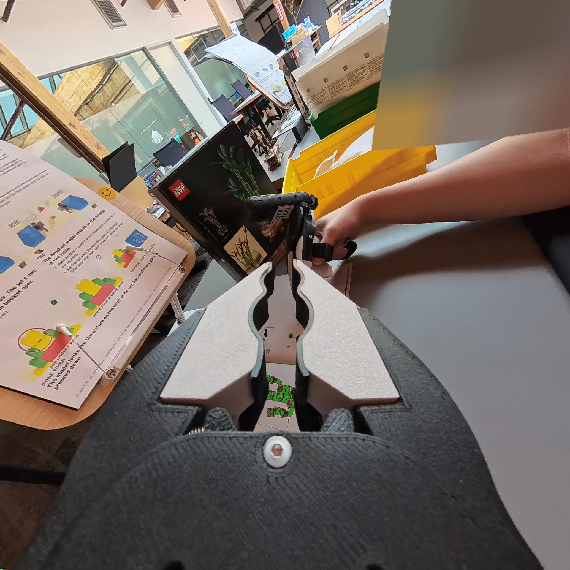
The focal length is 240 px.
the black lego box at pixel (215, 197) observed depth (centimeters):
42.9
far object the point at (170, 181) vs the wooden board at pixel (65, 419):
point at (170, 181)
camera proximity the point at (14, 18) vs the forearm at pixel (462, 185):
forearm at pixel (462, 185)
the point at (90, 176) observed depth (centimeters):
329.9
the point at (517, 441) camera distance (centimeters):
19.8
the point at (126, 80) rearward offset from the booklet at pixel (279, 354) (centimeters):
408.2
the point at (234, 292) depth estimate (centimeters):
10.5
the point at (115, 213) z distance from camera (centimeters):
40.8
